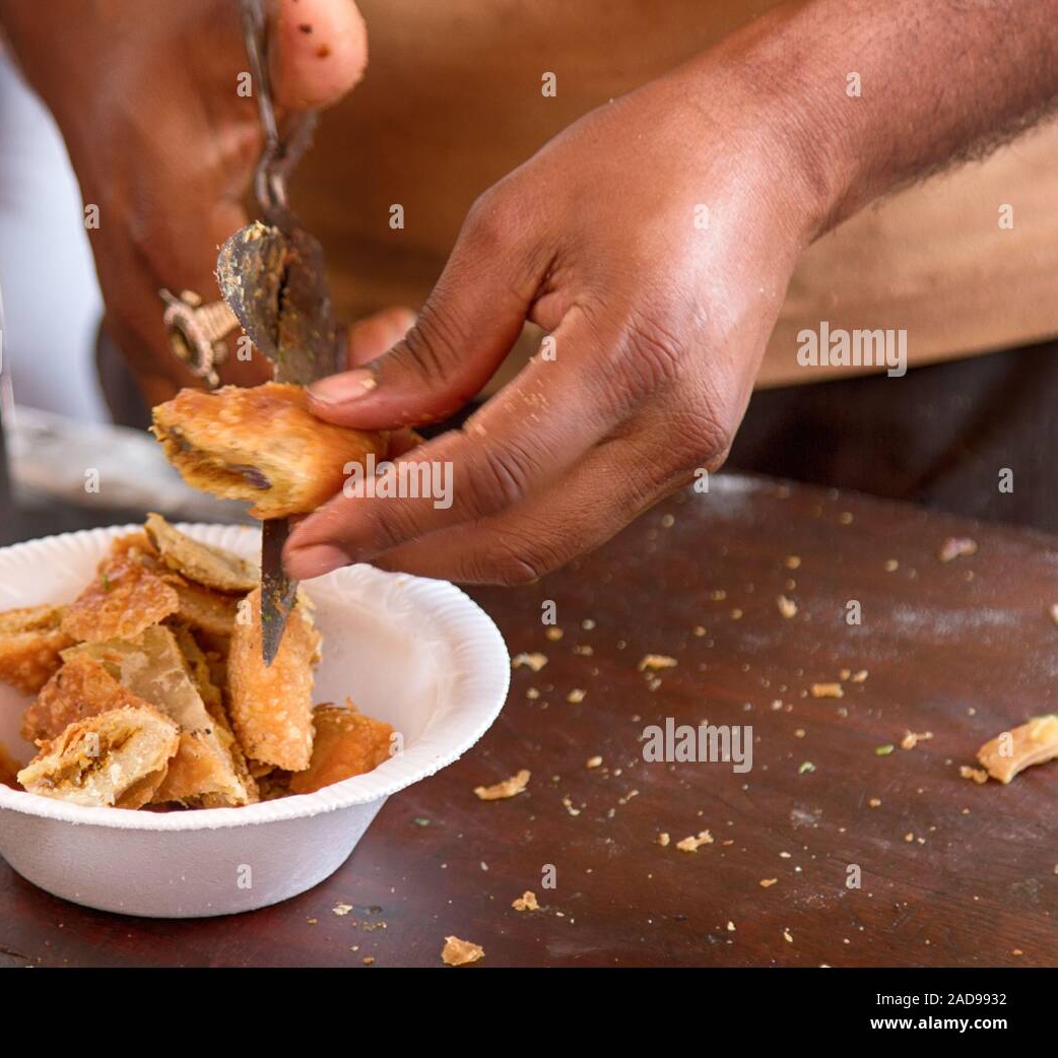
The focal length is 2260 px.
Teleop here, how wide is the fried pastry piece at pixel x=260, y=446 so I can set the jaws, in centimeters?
Best guess: 3.1 centimeters.
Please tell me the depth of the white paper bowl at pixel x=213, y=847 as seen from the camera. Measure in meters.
The depth is 0.518 meters.
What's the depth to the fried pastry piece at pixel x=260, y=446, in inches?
It's roughly 20.5 inches from the lens.
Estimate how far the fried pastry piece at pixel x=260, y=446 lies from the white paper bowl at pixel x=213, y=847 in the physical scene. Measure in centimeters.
Straight line: 9.3 centimeters.
